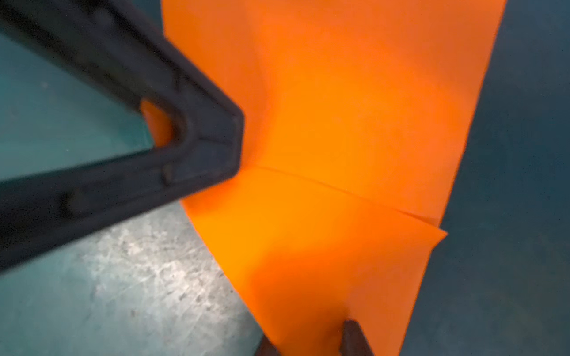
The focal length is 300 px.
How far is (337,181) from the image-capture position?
3.96 inches

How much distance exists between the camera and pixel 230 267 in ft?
0.34

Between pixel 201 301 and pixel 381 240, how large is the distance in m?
0.07

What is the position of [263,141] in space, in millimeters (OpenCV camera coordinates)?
(-7, -12, 99)

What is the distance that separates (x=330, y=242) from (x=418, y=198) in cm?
3.4

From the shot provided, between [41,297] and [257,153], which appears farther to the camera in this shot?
[41,297]

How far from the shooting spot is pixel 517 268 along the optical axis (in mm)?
110

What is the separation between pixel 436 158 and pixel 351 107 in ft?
0.12

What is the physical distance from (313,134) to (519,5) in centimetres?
9.3

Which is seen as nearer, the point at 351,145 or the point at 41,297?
the point at 351,145

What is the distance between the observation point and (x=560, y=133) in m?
0.11

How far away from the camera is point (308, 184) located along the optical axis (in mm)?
101

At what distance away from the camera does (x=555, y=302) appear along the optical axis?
0.359ft

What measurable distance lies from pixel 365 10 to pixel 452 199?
72mm

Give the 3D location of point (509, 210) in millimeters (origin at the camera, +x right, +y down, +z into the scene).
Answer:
(87, 12, 109)

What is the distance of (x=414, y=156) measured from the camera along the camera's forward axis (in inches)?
3.97

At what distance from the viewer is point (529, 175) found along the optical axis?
0.353 ft

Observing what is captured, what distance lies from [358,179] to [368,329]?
5.0 cm

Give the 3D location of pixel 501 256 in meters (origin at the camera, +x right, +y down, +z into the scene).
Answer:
(0.084, 0.028, 0.110)

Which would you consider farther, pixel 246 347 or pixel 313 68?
pixel 246 347

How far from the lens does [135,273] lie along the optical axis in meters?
0.12
